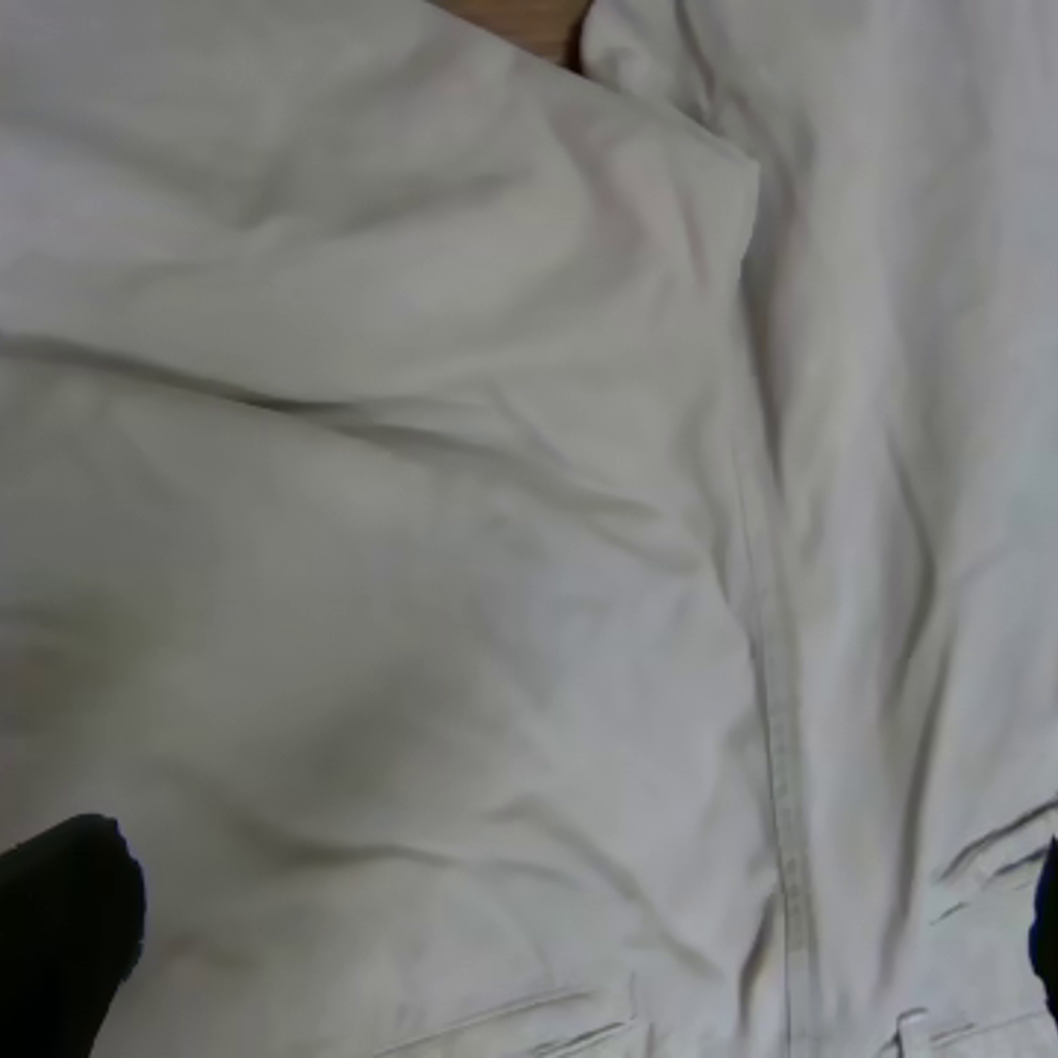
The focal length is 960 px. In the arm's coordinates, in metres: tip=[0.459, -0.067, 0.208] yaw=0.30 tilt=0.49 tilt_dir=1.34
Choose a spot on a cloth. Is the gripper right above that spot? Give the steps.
Cloth: pixel (236, 504)
Going straight down, the gripper lands at: (405, 611)
Offset right in the image ≈ -0.049 m
Offset up in the image ≈ 0.033 m
Image right, in the arm's axes = (cos(yaw), sin(yaw)) = (cos(0.30), sin(0.30)) = (0.955, 0.296)
Image up, in the arm's axes = (-sin(yaw), cos(yaw)) = (-0.296, 0.955)
Move = offset right × image right + offset up × image up = -0.049 × (0.955, 0.296) + 0.033 × (-0.296, 0.955) = (-0.057, 0.017) m
Target = tip + move = (0.459, -0.067) + (-0.057, 0.017) = (0.402, -0.050) m
Distance to move = √((-0.057)² + 0.017²) = 0.059 m
Lined up (within 0.02 m)? 0.059 ≥ 0.02, so no
